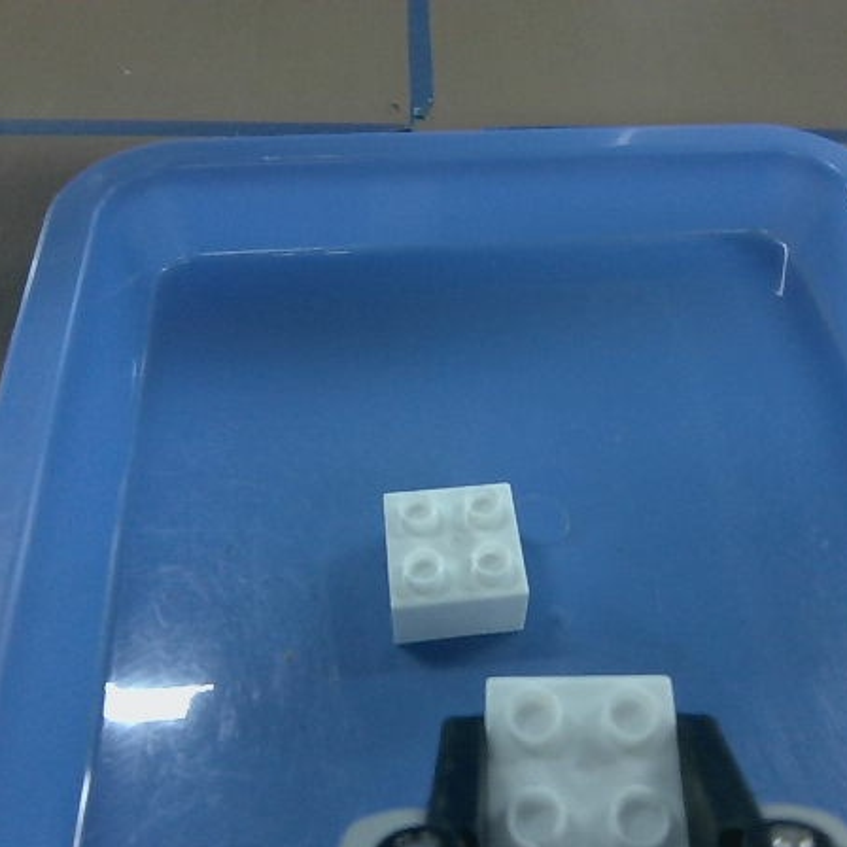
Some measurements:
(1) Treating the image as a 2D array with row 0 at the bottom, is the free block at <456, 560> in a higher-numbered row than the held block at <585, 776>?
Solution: Yes.
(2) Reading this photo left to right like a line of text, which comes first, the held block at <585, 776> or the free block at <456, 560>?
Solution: The free block.
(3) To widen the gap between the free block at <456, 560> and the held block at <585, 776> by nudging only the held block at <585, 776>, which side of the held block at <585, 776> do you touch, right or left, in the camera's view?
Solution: Left.
